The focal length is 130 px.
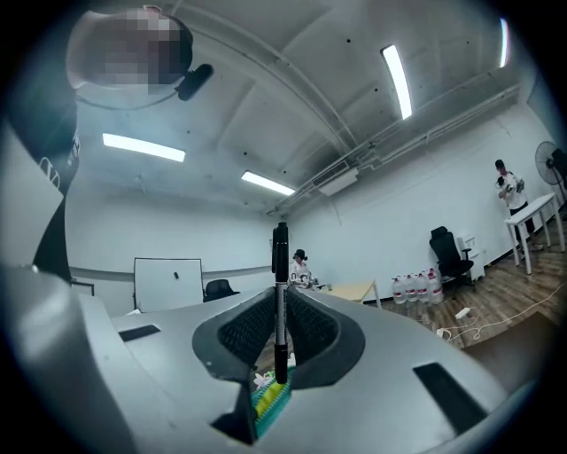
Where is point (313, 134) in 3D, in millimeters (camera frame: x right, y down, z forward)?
(587, -1770, 2321)

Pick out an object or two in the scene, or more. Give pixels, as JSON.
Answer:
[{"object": "black pen", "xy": [281, 258]}]

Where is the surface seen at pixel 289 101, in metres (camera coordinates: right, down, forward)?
(0.087, -1.821, 1.576)

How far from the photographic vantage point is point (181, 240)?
233.3 centimetres

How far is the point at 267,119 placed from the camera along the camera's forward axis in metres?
1.905

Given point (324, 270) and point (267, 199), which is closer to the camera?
point (324, 270)

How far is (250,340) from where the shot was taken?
0.072m

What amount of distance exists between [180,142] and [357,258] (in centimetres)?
434.3

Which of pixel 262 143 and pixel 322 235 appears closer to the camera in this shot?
pixel 262 143

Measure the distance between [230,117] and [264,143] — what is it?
2.556 feet

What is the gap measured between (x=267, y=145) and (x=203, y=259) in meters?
2.643

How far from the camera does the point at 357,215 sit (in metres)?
3.001

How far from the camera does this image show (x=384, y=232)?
98.19 inches

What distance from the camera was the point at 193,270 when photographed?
2126mm

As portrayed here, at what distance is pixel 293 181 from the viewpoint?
3.509 meters

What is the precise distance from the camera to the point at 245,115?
1.769 m

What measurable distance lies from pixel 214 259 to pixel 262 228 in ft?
5.390

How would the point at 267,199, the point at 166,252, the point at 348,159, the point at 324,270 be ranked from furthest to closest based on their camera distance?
the point at 267,199, the point at 324,270, the point at 348,159, the point at 166,252
